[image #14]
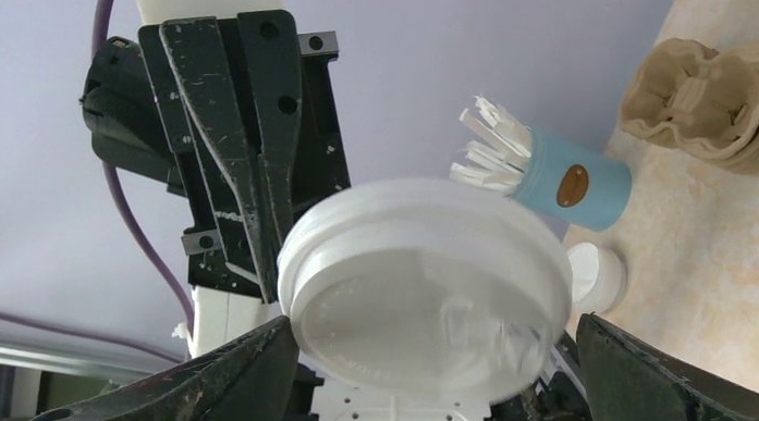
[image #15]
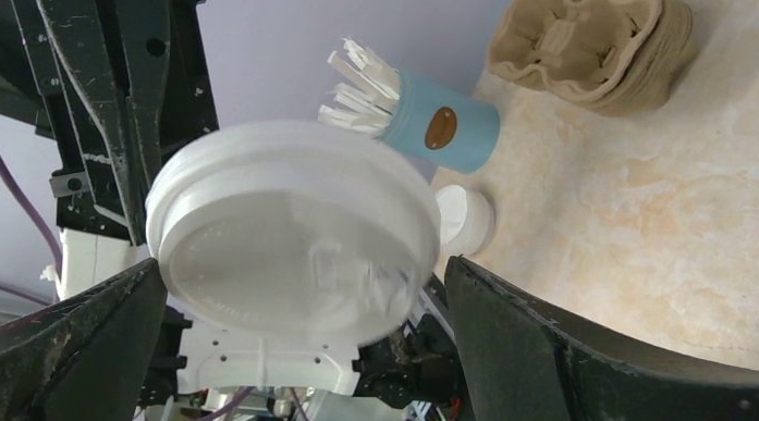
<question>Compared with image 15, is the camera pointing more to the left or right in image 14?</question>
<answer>Left</answer>
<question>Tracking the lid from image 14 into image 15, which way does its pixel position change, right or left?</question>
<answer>Left</answer>
